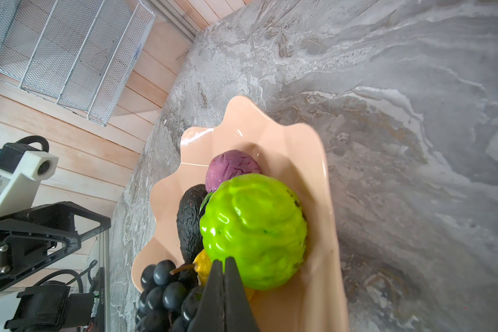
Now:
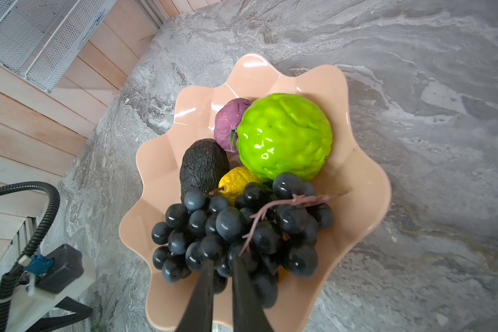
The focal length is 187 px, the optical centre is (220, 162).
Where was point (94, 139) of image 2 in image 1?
[143, 157]
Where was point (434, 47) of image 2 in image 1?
out of view
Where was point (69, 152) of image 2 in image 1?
[129, 167]
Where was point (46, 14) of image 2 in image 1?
[99, 60]
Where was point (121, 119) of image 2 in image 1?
[160, 140]
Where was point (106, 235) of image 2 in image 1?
hidden
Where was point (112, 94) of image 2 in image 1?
[157, 114]
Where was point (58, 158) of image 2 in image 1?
[121, 173]
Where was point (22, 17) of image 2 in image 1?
[84, 68]
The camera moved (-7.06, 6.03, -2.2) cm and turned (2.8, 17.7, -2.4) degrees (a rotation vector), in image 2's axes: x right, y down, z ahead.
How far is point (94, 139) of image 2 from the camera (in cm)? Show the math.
Same point in image 1: (143, 157)
Lens distortion: small
Corrected for the turn = (143, 157) rotated by (-2.8, -17.7, 2.4) degrees = (63, 161)
Disparity in x = 63 − 94 = -31 px
Pixels from centre = 63 − 220 = -157 px
Depth = (focal length × move right − pixels from centre × move ahead) / disparity = (187 × (-7.06) − (-157) × (-2.2)) / (-31) = (-1320.22 − 345.4) / (-31) = -1665.62 / (-31) = 53.7 cm
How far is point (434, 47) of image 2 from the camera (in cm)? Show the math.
Same point in image 1: out of view, so can't triangulate
Depth by eye ≈ 18.0 cm
